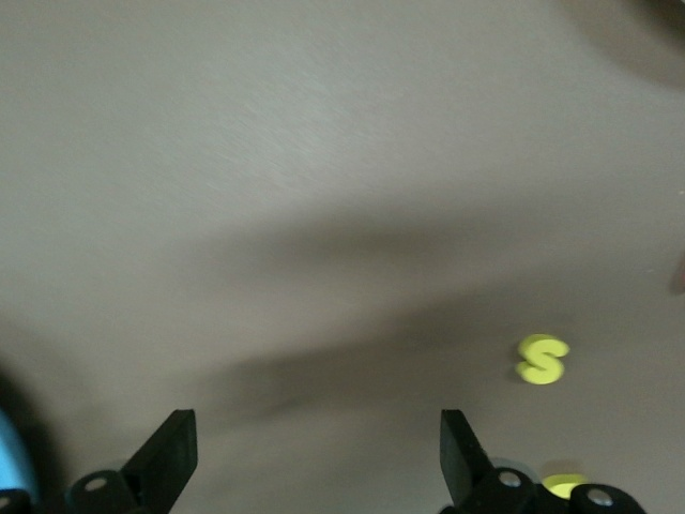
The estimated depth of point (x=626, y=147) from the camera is 196 mm.
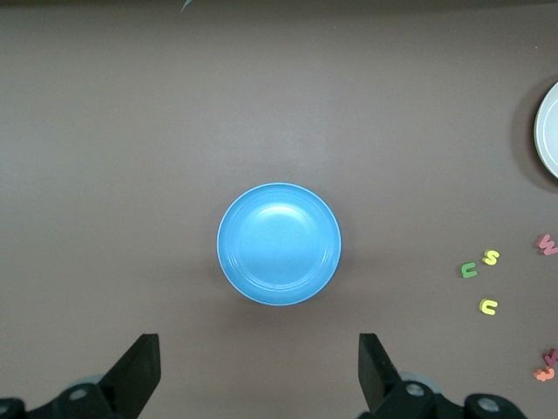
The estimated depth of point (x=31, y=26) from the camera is 542 mm.
